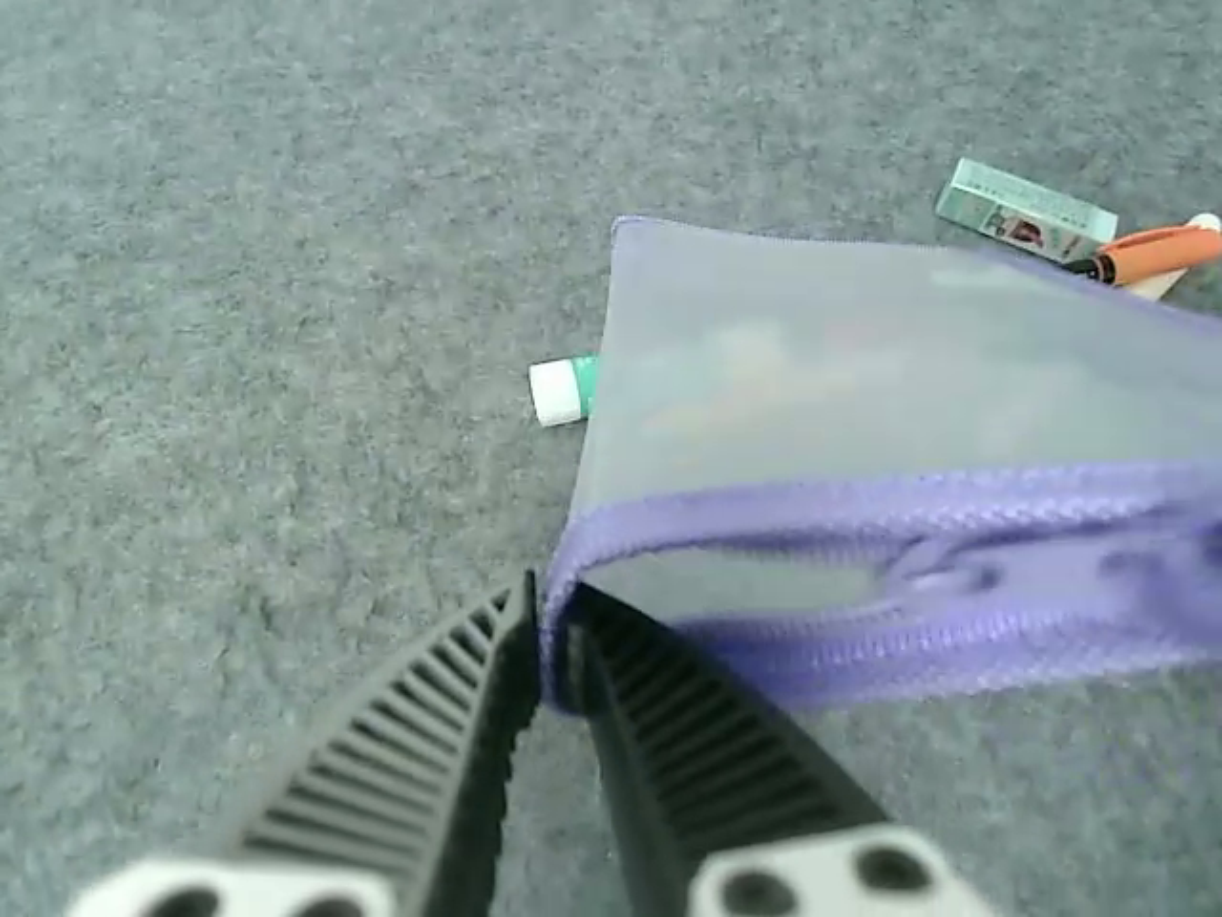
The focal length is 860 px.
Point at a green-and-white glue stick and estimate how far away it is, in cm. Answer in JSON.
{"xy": [562, 383], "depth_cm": 26.8}
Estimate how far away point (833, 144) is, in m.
0.339
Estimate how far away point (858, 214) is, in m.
0.323
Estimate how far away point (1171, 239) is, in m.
0.297
